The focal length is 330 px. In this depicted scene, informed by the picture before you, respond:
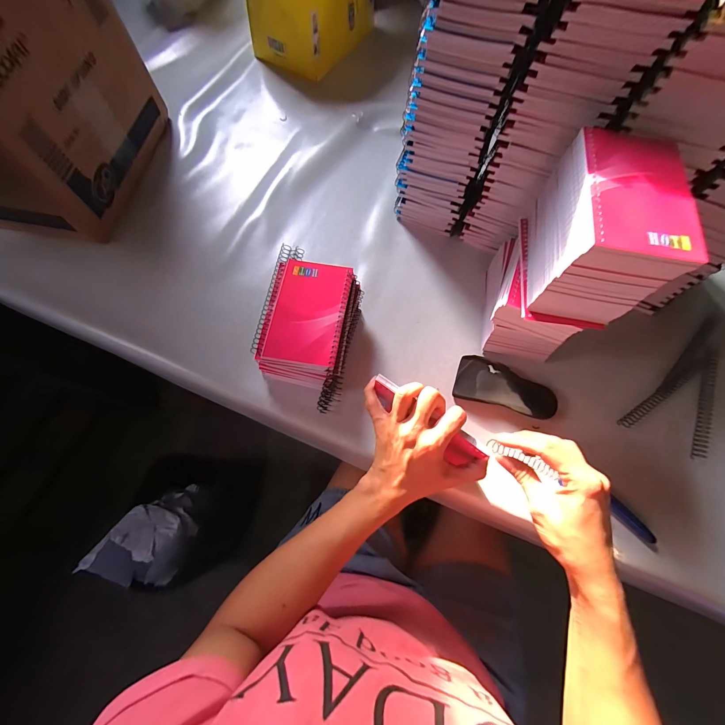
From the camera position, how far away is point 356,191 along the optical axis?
20.79 inches

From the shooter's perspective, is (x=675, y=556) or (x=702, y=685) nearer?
(x=675, y=556)

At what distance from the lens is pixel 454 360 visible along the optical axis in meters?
0.427

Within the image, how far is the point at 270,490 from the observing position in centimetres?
111.6

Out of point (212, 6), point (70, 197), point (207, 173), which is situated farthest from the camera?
point (212, 6)

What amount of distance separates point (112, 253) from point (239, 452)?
800mm

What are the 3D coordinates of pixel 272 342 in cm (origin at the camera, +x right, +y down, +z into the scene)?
(-9.9, -2.2, 36.1)

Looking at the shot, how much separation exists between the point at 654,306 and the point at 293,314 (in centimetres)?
47.8

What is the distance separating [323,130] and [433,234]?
0.926 ft

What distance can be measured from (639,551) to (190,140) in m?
0.851

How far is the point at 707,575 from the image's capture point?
34.3 cm

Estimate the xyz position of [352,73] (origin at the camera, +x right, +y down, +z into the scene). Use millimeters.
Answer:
(-22, -614, 694)

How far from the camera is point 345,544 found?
315mm

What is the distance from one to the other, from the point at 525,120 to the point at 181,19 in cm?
75.2

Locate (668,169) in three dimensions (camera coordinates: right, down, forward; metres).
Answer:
(0.246, -0.155, 0.263)

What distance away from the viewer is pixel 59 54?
1.236ft

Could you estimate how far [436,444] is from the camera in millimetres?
302

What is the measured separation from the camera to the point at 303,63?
59.5 cm

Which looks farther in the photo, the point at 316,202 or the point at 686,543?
the point at 316,202

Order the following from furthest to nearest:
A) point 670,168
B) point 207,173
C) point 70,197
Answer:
point 207,173, point 70,197, point 670,168

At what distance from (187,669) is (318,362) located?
0.262m

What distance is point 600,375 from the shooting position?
1.389 ft

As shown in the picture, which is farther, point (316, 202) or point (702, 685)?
point (702, 685)
